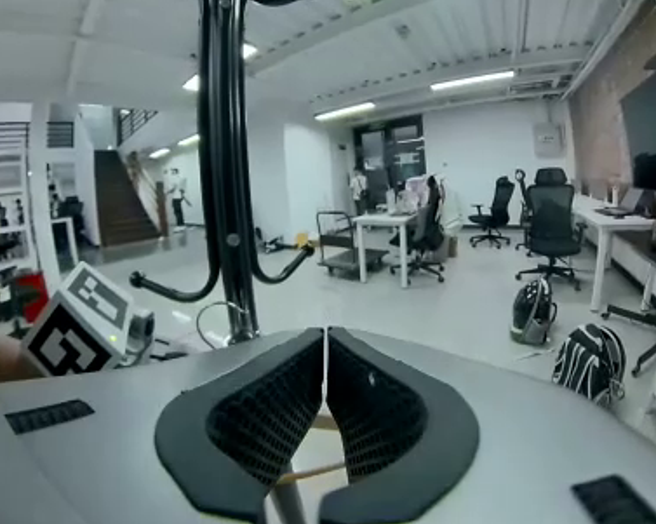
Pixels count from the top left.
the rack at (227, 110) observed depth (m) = 0.21
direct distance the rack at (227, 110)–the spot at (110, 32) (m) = 3.10
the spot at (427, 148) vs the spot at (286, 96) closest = spot at (286, 96)
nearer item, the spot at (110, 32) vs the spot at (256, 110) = spot at (110, 32)
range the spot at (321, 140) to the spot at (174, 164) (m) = 3.11
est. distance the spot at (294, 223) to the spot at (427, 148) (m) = 3.12
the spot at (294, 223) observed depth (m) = 4.71
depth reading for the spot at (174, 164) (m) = 4.67
